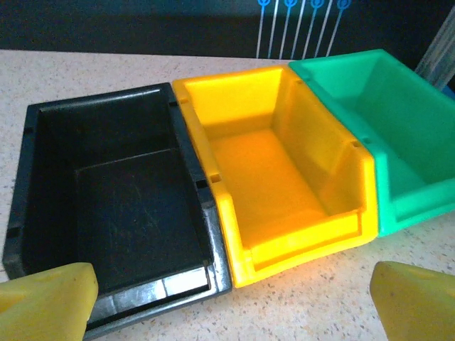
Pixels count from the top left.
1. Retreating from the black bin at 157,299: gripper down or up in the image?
Up.
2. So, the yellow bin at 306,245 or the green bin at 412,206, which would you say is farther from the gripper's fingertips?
The green bin.
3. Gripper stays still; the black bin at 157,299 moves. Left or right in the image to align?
Right.
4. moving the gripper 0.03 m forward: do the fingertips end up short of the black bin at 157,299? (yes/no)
Yes.
